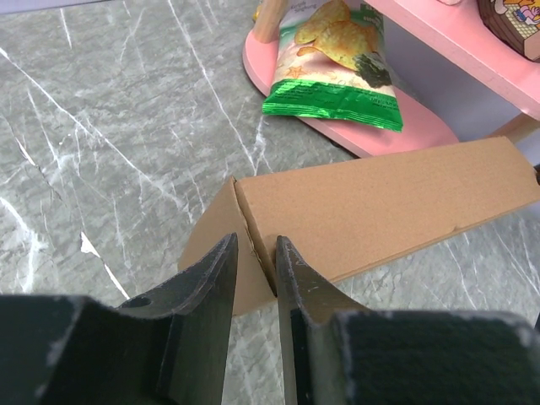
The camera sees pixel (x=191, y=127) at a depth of 39.3 centimeters.
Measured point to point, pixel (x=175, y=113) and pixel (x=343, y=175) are 27.3 centimeters apart.
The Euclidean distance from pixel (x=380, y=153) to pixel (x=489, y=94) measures 29.0 centimeters.
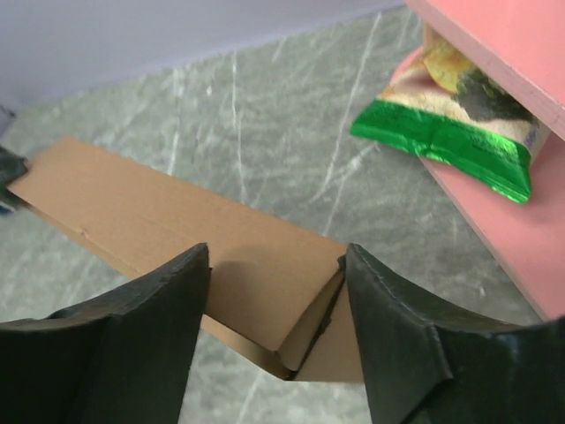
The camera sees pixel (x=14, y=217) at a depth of 57.1 centimeters.
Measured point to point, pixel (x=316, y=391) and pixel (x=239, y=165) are 28.3 centimeters apart.
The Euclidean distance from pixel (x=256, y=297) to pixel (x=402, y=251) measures 22.6 centimeters.
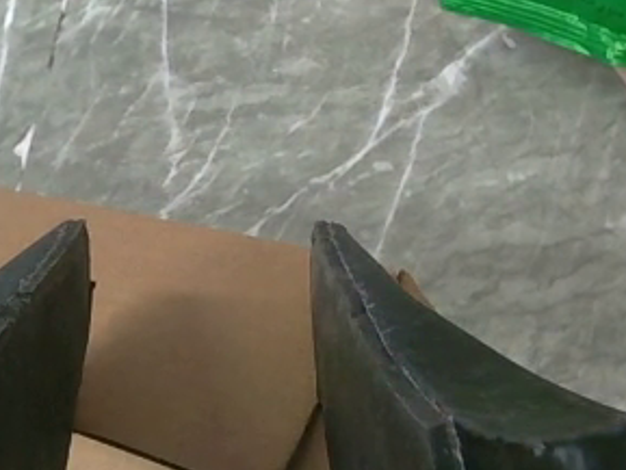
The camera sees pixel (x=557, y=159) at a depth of 37.1 centimeters.
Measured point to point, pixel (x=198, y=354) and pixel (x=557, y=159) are 25.9 centimeters apart.
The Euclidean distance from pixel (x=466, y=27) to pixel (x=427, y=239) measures 11.2 centimeters.
